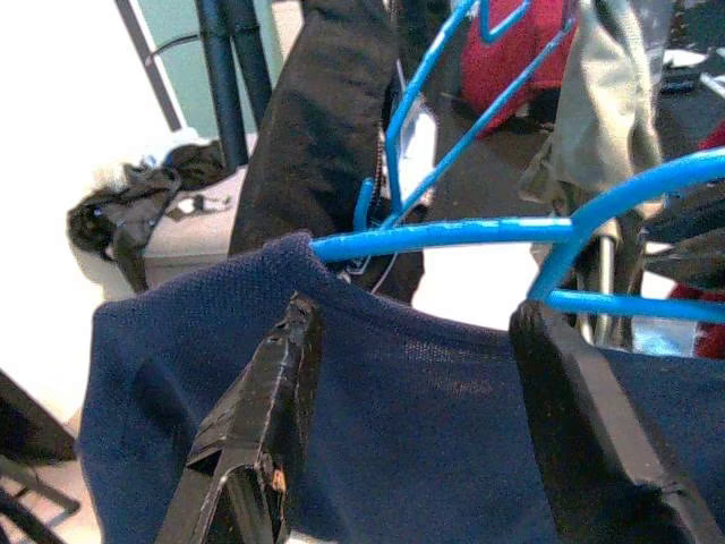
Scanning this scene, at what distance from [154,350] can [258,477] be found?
0.09 meters

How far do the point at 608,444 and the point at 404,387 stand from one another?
0.08m

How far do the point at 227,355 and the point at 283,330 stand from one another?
0.05 m

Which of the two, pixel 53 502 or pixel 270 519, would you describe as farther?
pixel 53 502

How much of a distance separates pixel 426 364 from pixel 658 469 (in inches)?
2.95

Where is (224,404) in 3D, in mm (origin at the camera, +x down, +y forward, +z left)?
(22, 74, 22)

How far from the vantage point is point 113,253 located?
897mm

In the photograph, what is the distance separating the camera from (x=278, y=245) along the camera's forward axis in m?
0.12

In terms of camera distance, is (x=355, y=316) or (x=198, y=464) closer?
(x=198, y=464)

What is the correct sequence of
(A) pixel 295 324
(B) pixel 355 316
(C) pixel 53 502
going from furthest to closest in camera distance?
1. (C) pixel 53 502
2. (B) pixel 355 316
3. (A) pixel 295 324

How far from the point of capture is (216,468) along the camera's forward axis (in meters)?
0.06

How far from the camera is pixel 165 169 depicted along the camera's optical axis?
0.98m

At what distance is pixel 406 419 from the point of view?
14.6 cm

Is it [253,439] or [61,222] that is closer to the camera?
[253,439]

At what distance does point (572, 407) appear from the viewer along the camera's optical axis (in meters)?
0.07

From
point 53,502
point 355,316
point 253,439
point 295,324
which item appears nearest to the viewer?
point 253,439

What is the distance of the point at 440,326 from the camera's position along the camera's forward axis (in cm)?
12.5

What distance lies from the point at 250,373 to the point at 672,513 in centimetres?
6.2

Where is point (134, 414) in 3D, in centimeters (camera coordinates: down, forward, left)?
(4.8, 15.3, 7.7)

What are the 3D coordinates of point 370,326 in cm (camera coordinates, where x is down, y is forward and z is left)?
(1.6, 12.7, -0.2)

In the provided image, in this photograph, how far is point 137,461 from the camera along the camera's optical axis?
15.9 cm

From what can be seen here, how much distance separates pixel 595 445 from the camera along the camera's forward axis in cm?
6.5

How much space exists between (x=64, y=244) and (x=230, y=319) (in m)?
0.97
